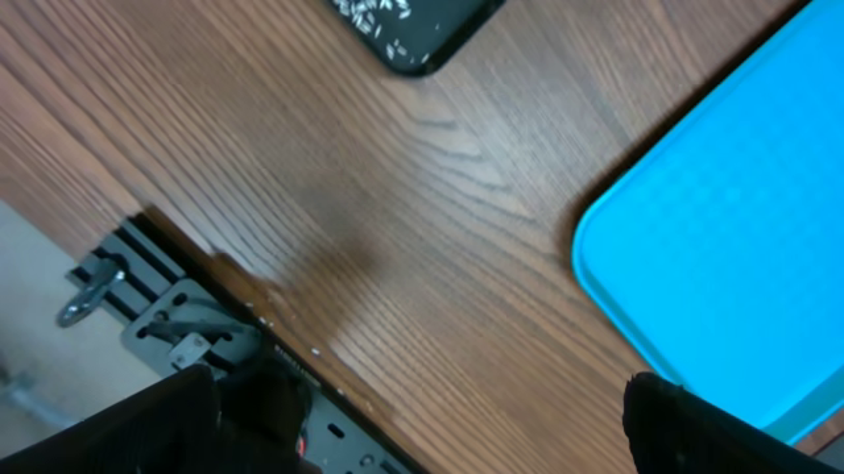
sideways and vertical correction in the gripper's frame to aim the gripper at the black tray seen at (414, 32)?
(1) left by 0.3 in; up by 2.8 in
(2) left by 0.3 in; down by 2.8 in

(1) left by 0.3 in; up by 2.8 in

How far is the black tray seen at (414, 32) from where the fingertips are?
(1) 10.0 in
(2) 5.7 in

(1) 10.0 in

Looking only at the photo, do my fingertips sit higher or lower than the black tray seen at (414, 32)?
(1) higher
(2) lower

(2) lower

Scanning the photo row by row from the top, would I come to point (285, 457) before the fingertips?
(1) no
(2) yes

(1) no

